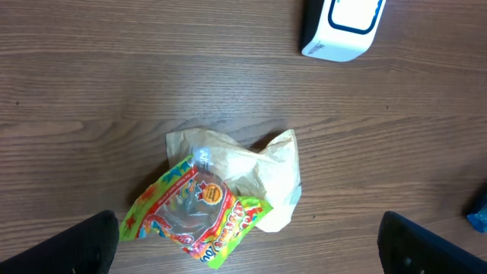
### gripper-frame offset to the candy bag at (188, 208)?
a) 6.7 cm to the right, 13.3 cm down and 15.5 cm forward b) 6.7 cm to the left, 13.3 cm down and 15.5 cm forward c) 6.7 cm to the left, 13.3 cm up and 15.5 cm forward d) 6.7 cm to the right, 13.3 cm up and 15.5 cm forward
b)

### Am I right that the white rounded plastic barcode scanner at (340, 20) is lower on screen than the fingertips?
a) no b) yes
a)

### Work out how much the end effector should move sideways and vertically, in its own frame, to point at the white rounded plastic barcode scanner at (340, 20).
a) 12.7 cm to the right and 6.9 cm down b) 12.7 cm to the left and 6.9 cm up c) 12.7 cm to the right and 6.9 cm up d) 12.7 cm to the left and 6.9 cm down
c)

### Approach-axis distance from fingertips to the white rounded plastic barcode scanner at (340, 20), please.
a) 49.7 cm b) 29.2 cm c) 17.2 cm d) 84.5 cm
b)

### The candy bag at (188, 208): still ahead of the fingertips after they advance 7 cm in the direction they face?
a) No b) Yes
b)

